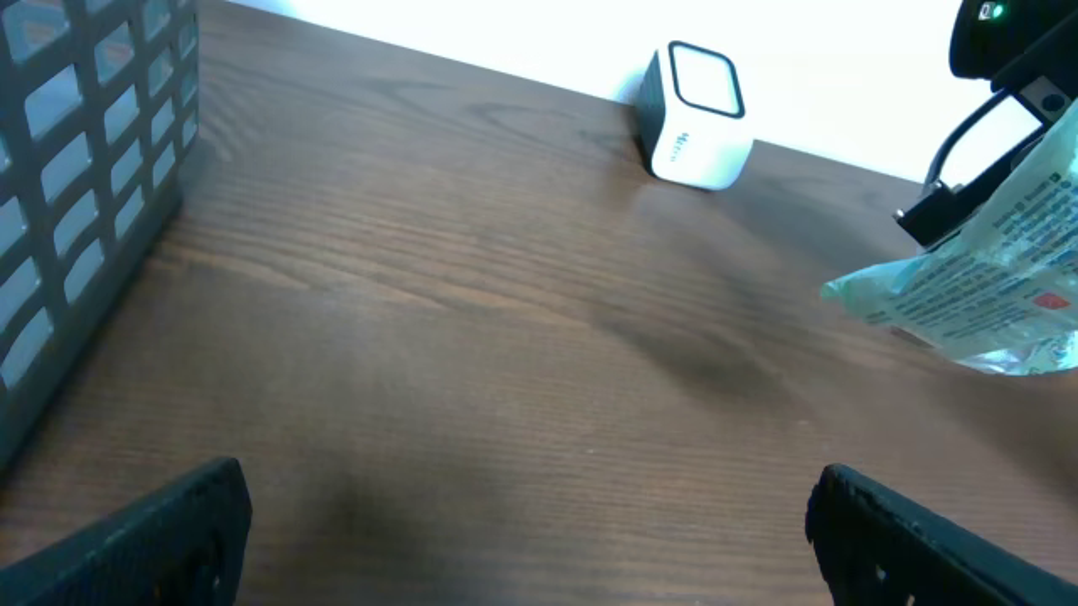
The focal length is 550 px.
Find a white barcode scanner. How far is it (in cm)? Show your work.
Location: (691, 103)
Opposite edges: (677, 41), (706, 187)
Span in pixels = sqrt((706 - 677)^2 + (187 - 41)^2) = 149 px
Actual span ≈ 13.7 cm
Distance from the camera = focal length * actual span / span in pixels = 550 * 13.7 / 149 = 50.6 cm
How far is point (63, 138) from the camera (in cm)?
16.3
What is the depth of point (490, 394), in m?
0.274
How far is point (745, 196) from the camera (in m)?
0.521
